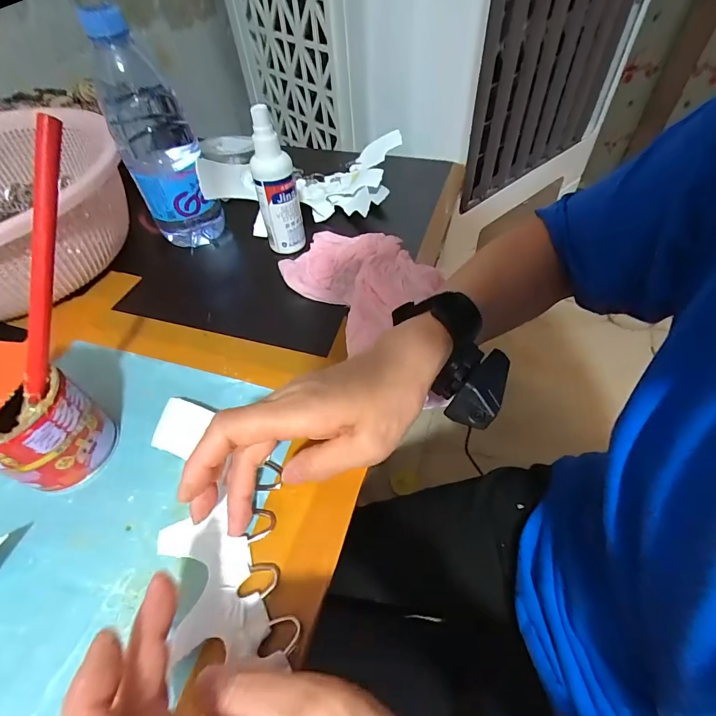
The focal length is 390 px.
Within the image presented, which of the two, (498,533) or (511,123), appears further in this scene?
(511,123)

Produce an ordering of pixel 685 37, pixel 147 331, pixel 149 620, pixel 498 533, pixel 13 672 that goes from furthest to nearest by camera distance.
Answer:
1. pixel 685 37
2. pixel 498 533
3. pixel 147 331
4. pixel 13 672
5. pixel 149 620

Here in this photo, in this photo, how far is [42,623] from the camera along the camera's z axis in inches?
8.64

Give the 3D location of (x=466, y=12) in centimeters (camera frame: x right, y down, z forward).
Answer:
(17.1, -54.5, 61.6)

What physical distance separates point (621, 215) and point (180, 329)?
14.11 inches

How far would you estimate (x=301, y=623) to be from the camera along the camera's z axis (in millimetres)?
210

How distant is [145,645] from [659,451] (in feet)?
0.902

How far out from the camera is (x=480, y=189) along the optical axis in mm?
805

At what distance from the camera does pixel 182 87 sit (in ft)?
2.631

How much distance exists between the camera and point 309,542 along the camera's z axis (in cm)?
23.7

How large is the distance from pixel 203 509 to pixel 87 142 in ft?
1.502

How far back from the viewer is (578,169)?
96.9cm

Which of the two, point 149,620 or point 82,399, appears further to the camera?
point 82,399

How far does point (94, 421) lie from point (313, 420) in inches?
6.58

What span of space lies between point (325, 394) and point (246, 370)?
13.0 cm

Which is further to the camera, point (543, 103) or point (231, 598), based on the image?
point (543, 103)

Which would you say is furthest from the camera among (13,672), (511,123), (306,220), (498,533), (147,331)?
(511,123)

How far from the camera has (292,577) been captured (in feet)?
0.741

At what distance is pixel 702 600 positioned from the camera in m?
0.190

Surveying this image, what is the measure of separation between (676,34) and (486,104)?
86.8 cm

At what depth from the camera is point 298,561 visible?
23.1 centimetres

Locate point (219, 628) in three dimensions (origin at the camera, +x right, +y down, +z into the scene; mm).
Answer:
(-74, 144, 208)

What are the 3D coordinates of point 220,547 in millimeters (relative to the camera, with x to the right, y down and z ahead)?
(-83, 115, 237)
